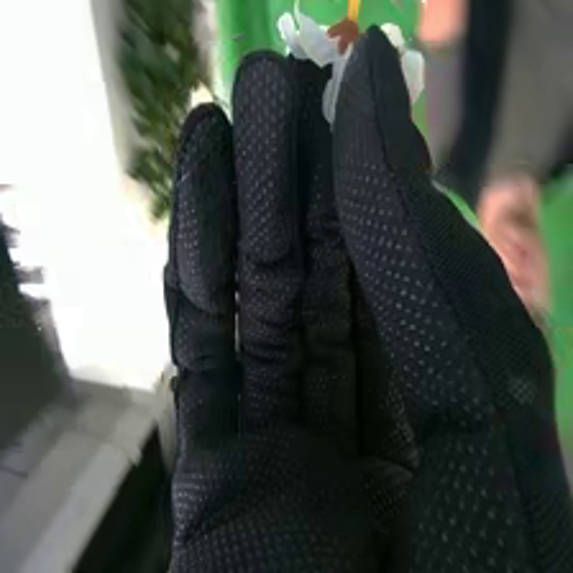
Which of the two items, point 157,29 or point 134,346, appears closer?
point 157,29

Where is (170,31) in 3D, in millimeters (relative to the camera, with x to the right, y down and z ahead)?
(-1013, -1208, 2438)

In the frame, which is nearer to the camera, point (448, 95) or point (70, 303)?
point (448, 95)

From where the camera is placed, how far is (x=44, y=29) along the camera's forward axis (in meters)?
2.363

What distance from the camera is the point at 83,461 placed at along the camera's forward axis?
2.293 meters

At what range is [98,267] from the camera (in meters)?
2.848

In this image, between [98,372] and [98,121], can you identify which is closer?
[98,121]

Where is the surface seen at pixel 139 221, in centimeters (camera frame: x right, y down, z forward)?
(-141.1, -33.6, 270.8)

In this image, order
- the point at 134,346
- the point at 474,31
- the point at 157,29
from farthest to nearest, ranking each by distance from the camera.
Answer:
the point at 134,346 > the point at 157,29 > the point at 474,31

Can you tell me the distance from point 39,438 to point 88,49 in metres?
1.885

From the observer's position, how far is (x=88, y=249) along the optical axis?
2.814 meters

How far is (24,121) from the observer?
2580mm

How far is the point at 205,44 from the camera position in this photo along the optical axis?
2.574 metres

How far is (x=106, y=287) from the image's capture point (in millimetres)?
2891

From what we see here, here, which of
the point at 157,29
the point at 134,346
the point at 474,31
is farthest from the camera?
the point at 134,346

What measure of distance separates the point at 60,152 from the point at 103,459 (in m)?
1.615

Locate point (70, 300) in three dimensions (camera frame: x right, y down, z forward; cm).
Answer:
(-227.1, 9.3, 297.1)

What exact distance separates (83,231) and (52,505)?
1.399m

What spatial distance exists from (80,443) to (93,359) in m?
0.850

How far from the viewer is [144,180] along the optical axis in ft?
8.782

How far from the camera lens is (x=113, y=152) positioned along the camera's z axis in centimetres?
255.8

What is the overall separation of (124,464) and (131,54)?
193.0cm

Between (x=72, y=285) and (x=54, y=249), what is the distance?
248 mm
